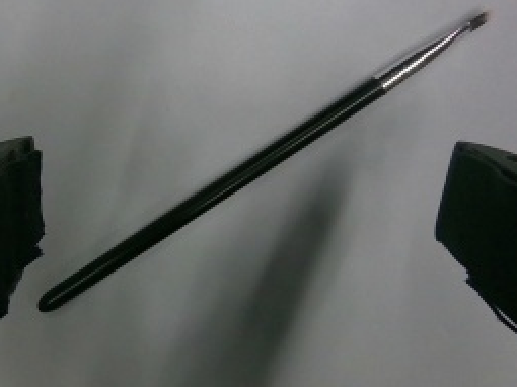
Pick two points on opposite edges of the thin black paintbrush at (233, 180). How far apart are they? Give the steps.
True size ≈ 15.5 cm
Edge pixels: (39, 308), (485, 16)
Size in pixels = √((485 - 39)² + (308 - 16)²) = 533 px
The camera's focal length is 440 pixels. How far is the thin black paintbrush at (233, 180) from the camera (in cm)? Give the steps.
Distance from the camera = focal length × true size / size in pixels = 440 × 15.5 / 533 = 12.8 cm
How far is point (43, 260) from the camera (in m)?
0.131
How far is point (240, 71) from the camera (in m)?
0.127
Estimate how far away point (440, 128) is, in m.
0.128
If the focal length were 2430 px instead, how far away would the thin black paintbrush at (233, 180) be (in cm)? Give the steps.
Distance from the camera = focal length × true size / size in pixels = 2430 × 15.5 / 533 = 70.7 cm
